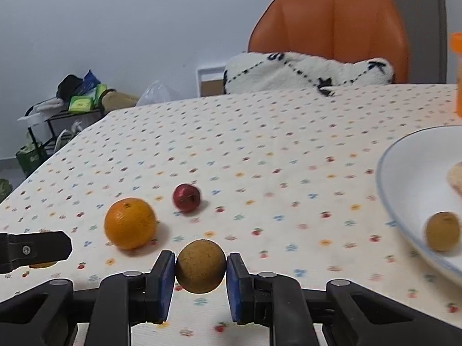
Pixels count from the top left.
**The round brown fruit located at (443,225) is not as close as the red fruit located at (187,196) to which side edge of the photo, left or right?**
left

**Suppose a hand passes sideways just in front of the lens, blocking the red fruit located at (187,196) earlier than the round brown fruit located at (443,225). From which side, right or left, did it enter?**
left

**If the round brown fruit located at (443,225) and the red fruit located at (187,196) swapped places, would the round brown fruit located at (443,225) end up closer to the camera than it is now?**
no

